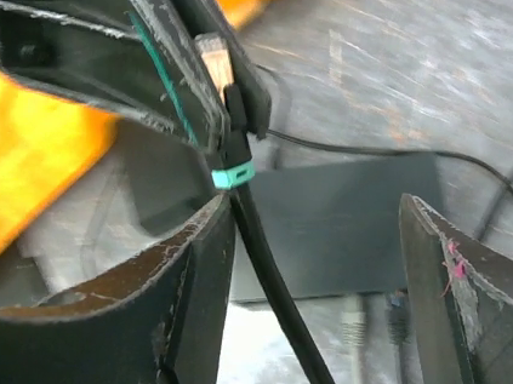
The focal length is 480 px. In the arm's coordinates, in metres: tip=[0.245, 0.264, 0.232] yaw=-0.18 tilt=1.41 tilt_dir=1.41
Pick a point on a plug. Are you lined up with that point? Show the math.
Plug: at (216, 64)
Spot straight below the gripper: (361, 327)
Offset right in the image ≈ -0.023 m
Offset up in the image ≈ 0.027 m
Image right, in the arm's axes = (cos(yaw), sin(yaw)) = (cos(-0.18), sin(-0.18)) = (0.984, -0.179)
Image up, in the arm's axes = (-sin(yaw), cos(yaw)) = (0.179, 0.984)
Move = offset right × image right + offset up × image up = -0.023 × (0.984, -0.179) + 0.027 × (0.179, 0.984) = (-0.018, 0.031) m
Goal = tip + move = (0.245, 0.264) + (-0.018, 0.031) = (0.227, 0.295) m
Distance to move = √((-0.018)² + 0.031²) = 0.036 m
Lined up (within 0.02 m)? 0.036 ≥ 0.02, so no
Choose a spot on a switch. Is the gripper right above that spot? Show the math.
Switch: at (341, 225)
Spot straight below the gripper: (361, 327)
Offset right in the image ≈ -0.009 m
Offset up in the image ≈ 0.067 m
Image right, in the arm's axes = (cos(yaw), sin(yaw)) = (cos(-0.18), sin(-0.18)) = (0.984, -0.179)
Image up, in the arm's axes = (-sin(yaw), cos(yaw)) = (0.179, 0.984)
Move = offset right × image right + offset up × image up = -0.009 × (0.984, -0.179) + 0.067 × (0.179, 0.984) = (0.003, 0.068) m
Goal = tip + move = (0.245, 0.264) + (0.003, 0.068) = (0.248, 0.332) m
Distance to move = √(0.003² + 0.068²) = 0.068 m
Lined up (within 0.02 m)? 0.068 ≥ 0.02, so no
